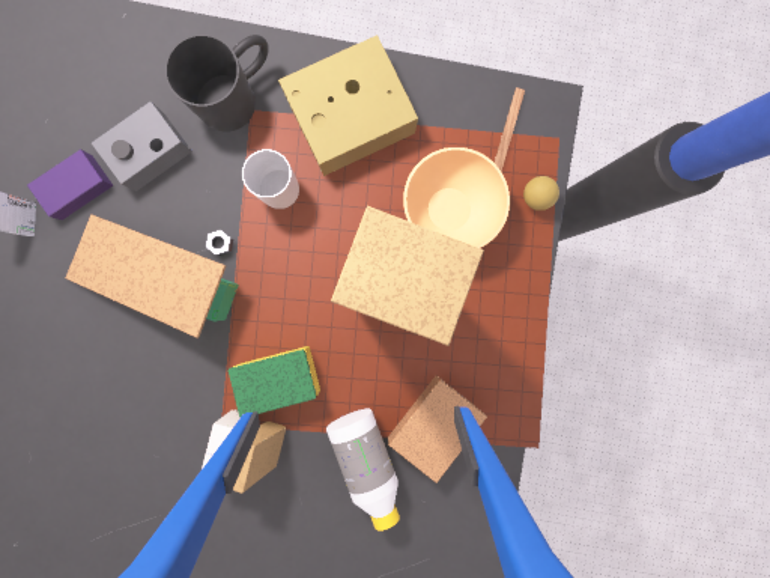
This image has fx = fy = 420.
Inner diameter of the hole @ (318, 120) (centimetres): 1.7 cm
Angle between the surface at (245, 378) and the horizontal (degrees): 0 degrees
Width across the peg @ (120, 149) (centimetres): 2.1 cm
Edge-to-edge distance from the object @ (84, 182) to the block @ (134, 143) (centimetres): 1.7 cm
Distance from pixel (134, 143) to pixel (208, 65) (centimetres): 12.4 cm
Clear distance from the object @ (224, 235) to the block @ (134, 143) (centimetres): 9.8 cm
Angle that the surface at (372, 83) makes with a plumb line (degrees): 90 degrees
